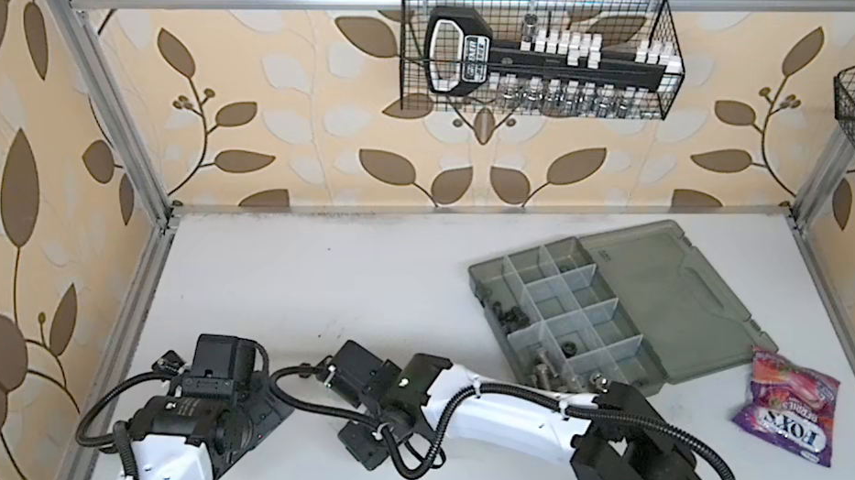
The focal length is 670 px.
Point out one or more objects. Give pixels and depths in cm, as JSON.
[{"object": "grey compartment organizer box", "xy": [643, 299], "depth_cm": 109.8}]
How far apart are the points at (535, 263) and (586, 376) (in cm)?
22.6
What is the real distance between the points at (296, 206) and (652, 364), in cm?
69.5
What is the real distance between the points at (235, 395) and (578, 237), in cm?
67.0
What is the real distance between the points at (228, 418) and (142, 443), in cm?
7.3
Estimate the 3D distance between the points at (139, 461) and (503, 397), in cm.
32.1
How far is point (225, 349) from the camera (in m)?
0.66
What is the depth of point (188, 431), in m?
0.57
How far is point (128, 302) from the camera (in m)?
1.17
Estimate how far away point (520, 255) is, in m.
1.11
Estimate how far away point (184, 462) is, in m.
0.54
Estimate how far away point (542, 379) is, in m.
0.98
